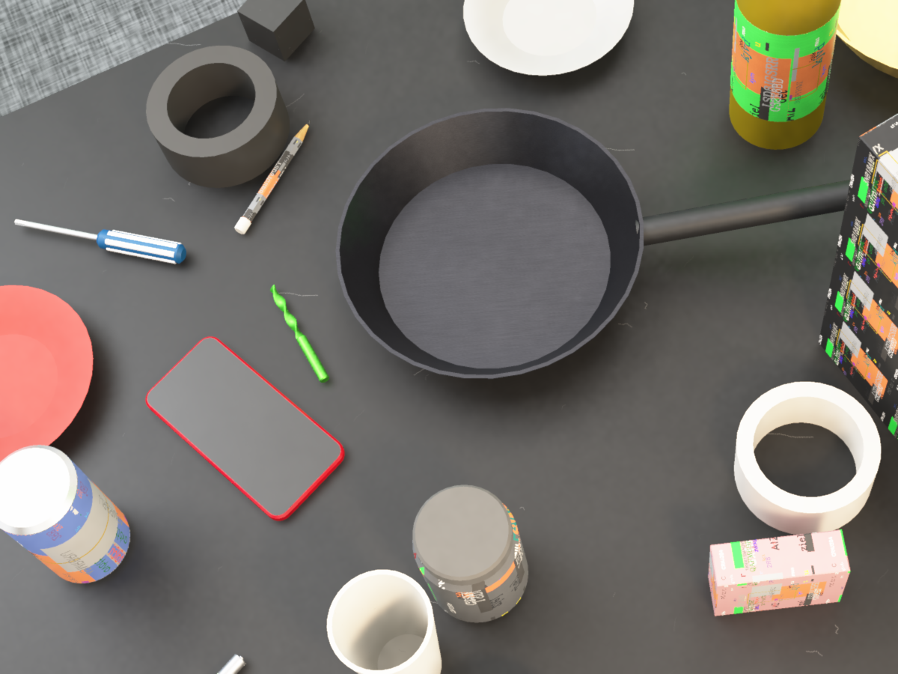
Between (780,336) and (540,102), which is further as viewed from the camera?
(540,102)

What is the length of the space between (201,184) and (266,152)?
6.4 centimetres

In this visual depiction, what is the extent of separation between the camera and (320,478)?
1.140 m

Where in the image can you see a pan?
(511, 240)

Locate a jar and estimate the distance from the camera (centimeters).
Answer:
(470, 553), 100.0 centimeters

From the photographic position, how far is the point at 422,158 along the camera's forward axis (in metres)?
1.232

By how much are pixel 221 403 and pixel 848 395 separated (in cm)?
47.3

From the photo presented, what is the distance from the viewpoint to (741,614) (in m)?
1.060

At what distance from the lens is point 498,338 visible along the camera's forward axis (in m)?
1.175

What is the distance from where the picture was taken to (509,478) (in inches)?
44.38

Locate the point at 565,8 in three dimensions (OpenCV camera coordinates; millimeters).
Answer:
(101, -284, 1305)

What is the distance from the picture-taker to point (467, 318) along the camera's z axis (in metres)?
1.186

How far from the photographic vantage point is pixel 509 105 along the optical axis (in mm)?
1274

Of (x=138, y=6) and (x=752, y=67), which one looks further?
(x=138, y=6)

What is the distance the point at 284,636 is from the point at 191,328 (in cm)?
27.1

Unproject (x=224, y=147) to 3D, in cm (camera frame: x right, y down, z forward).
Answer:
(-18.4, -15.5, 123.5)

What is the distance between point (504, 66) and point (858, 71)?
0.292 meters

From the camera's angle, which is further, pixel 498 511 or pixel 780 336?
pixel 780 336

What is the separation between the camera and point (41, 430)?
3.888ft
